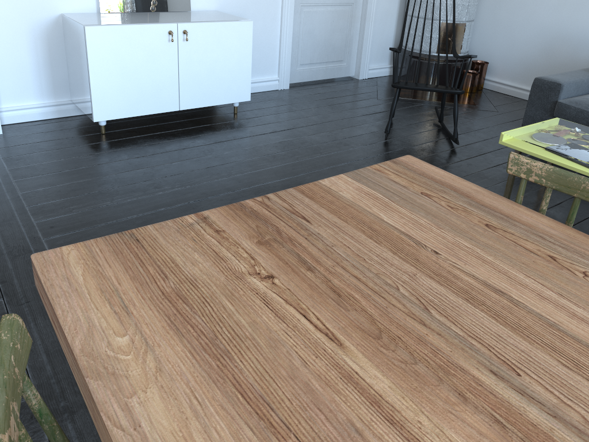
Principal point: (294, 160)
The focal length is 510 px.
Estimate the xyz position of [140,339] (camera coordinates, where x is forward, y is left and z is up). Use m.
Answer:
(0.74, 0.22, -0.26)

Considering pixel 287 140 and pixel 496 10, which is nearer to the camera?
pixel 287 140

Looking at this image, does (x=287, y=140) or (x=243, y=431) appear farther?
(x=287, y=140)

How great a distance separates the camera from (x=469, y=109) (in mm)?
4594

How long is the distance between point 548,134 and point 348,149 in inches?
330

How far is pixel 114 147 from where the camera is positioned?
3256 mm

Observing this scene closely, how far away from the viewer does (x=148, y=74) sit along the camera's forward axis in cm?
341

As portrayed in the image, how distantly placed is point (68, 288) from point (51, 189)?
205 cm

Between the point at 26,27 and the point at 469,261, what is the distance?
11.1ft

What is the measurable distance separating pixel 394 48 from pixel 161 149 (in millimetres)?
1759

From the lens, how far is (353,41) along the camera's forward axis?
5248 millimetres

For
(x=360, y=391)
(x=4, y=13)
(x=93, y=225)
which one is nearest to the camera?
(x=360, y=391)

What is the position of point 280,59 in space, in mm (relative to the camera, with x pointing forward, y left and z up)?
(4679, 130, 933)

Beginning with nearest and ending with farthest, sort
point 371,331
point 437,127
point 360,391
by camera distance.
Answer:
1. point 360,391
2. point 371,331
3. point 437,127

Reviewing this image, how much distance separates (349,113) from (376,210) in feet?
10.3

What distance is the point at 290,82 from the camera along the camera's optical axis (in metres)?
4.94

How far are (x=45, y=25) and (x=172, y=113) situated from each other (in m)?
1.05

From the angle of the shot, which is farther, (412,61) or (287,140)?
(412,61)

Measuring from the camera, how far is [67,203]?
2541 mm

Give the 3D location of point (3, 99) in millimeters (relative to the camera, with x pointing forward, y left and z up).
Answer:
(3447, 1979, 417)

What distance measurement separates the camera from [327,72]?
5.18 m

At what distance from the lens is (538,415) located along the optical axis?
0.67 metres

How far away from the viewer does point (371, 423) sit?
0.64m
